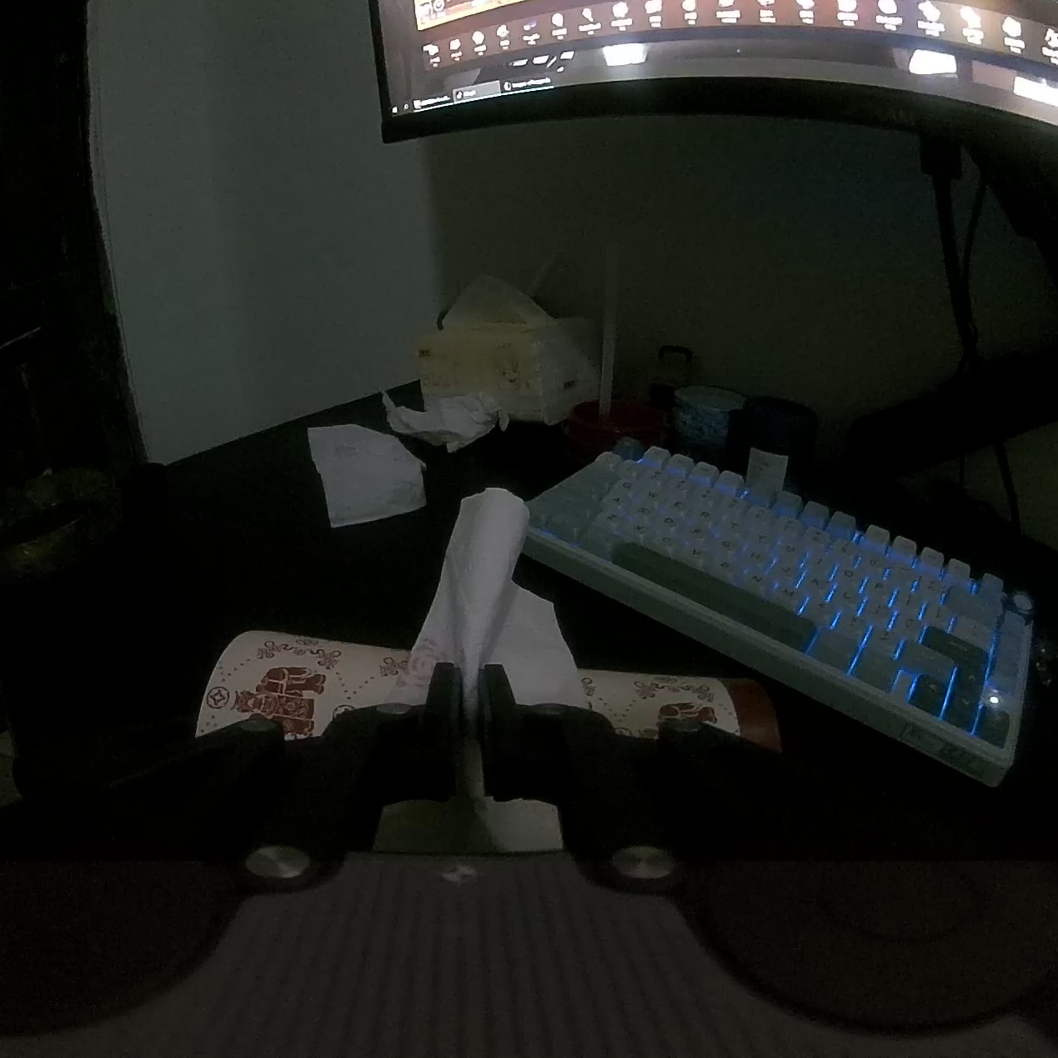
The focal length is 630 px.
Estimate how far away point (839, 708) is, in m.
0.246
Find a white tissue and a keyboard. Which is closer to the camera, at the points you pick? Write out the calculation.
White tissue: at (369, 473), depth: about 43.6 cm
Keyboard: at (888, 630), depth: about 25.9 cm
Compare the depths: 25.9 < 43.6
Answer: keyboard
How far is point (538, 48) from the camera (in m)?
0.263
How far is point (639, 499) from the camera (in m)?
0.381
